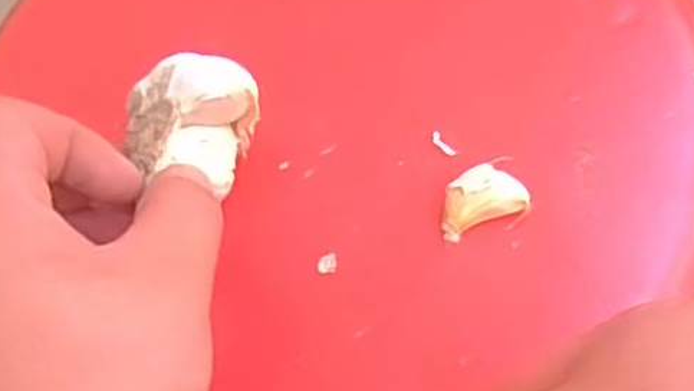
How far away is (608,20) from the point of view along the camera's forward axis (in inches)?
12.90

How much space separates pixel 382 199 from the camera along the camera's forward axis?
12.16 inches

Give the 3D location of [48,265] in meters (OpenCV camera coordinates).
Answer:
(-0.071, 0.017, 0.229)

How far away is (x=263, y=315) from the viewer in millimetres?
296

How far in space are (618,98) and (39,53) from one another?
0.21 metres

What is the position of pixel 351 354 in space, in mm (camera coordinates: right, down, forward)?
(2, 51, 287)

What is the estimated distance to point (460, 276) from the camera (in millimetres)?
290

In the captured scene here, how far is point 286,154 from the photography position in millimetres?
322

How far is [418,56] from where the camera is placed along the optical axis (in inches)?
13.05

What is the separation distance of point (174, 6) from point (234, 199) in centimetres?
8.6

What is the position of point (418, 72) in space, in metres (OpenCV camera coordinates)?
(0.026, -0.044, 0.329)

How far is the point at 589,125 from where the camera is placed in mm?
309

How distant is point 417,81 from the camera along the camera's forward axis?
0.33 m

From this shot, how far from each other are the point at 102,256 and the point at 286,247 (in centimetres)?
8.2

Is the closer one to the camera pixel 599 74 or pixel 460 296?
pixel 460 296

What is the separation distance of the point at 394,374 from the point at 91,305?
9.8cm

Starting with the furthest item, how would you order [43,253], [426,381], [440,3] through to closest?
[440,3] → [426,381] → [43,253]

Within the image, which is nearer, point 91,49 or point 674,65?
point 674,65

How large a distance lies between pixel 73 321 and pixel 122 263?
0.78 inches

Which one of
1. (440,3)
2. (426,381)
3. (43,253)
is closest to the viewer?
(43,253)

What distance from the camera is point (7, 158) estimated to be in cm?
24.8

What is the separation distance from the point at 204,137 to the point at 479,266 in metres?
0.10
